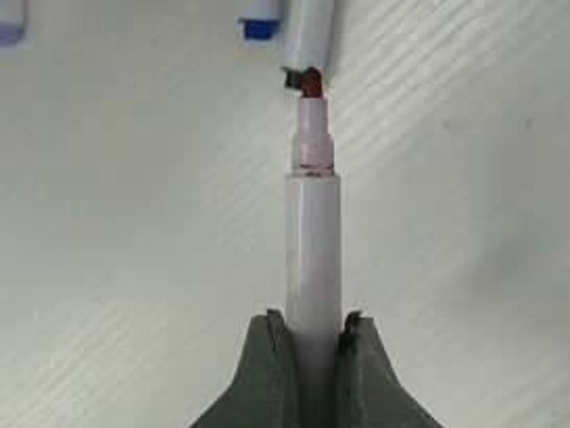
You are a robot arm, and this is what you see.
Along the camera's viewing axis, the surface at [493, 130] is 0.180 m out.
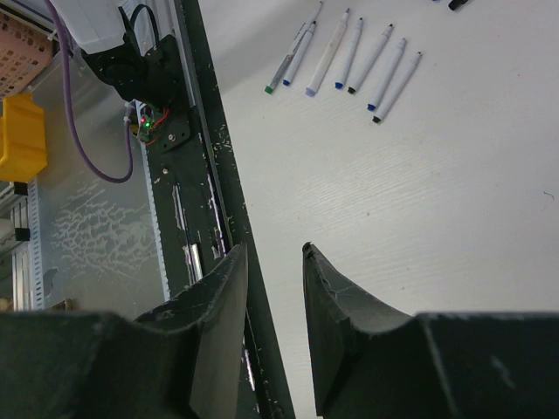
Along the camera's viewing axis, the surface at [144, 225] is 0.546 m out.
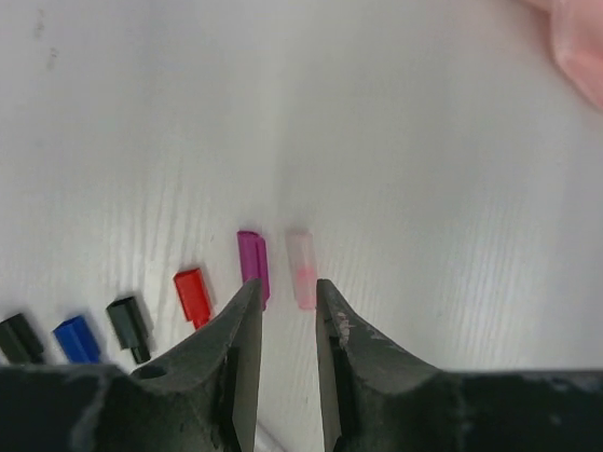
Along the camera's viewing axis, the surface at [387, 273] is 0.227 m out.
